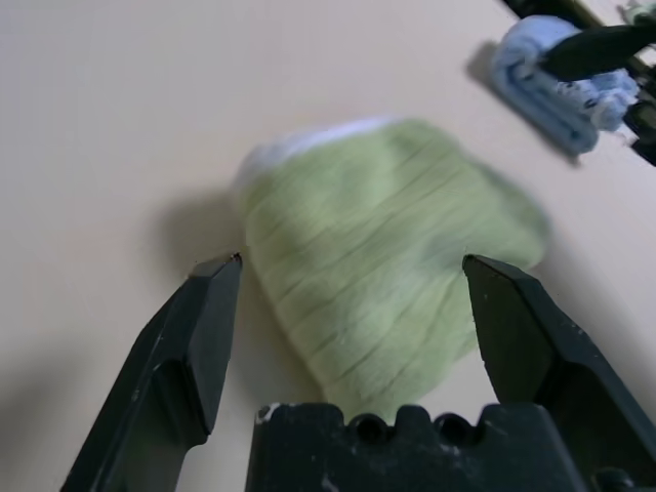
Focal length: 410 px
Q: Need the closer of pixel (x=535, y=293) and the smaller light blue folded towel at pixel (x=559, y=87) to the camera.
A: pixel (x=535, y=293)
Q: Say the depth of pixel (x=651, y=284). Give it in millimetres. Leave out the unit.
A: 356
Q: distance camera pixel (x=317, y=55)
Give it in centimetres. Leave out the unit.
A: 30.4
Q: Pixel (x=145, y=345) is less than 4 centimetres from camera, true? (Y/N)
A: N
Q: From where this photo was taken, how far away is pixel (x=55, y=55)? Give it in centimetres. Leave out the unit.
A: 20.4
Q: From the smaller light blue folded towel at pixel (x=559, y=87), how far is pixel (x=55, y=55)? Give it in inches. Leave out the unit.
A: 16.2
